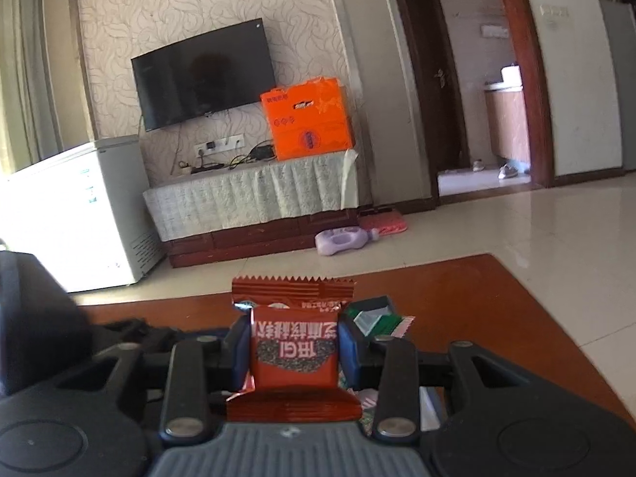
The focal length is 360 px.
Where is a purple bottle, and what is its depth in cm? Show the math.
Pixel: (338, 240)
Edges: (316, 245), (378, 231)
Span in the image = sqrt((378 - 316)^2 + (245 - 231)^2) = 64 px
Real span ≈ 34.9 cm
Depth = focal length * real span / span in the image = 360 * 34.9 / 64 = 196.3 cm
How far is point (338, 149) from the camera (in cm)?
186.0
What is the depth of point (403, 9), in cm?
190.8
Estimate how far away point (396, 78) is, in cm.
205.7
